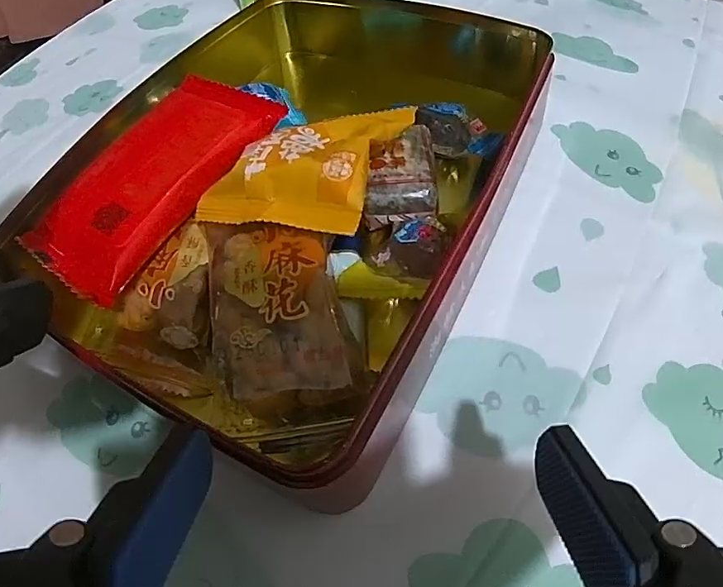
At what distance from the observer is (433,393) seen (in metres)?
0.176

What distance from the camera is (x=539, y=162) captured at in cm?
23.7

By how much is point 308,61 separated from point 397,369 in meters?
0.241

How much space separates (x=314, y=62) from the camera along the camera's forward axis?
29.7 cm

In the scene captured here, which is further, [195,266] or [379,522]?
[195,266]

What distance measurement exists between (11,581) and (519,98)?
292 millimetres

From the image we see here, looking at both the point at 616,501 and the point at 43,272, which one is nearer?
the point at 616,501

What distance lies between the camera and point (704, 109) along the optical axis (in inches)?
10.25

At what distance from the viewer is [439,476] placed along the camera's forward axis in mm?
159

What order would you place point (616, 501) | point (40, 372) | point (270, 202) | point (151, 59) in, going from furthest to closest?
point (151, 59), point (40, 372), point (270, 202), point (616, 501)

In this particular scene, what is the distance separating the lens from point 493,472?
15.7 centimetres

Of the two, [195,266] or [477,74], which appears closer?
[195,266]

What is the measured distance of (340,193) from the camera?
0.160m

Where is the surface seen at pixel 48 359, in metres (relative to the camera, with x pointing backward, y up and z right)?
(-0.196, -0.030, -0.140)

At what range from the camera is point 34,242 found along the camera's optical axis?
17.1 cm

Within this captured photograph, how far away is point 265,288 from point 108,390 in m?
0.088

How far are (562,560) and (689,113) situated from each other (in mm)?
273

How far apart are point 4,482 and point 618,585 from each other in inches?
8.55

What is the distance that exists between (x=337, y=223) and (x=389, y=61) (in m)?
0.171

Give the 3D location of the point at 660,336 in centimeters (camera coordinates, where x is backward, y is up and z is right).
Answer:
(-17.8, -1.7, 11.9)

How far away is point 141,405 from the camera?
181 millimetres

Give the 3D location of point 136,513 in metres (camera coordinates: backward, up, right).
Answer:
(-0.076, -0.038, -0.039)

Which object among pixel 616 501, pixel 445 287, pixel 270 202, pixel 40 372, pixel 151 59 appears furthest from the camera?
pixel 151 59
